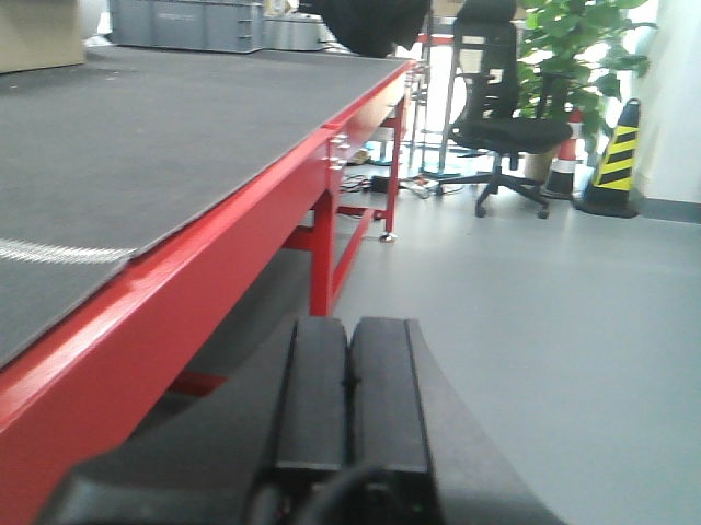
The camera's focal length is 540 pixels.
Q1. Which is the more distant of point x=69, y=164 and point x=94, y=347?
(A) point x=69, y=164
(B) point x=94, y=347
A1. A

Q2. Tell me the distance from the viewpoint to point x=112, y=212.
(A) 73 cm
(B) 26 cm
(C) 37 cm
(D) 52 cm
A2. D

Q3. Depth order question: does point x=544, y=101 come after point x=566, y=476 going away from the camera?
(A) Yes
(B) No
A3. A

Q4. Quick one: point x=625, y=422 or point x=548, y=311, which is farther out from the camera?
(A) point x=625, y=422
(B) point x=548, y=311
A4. B

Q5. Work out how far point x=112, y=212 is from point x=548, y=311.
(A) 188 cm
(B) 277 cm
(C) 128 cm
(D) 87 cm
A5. A

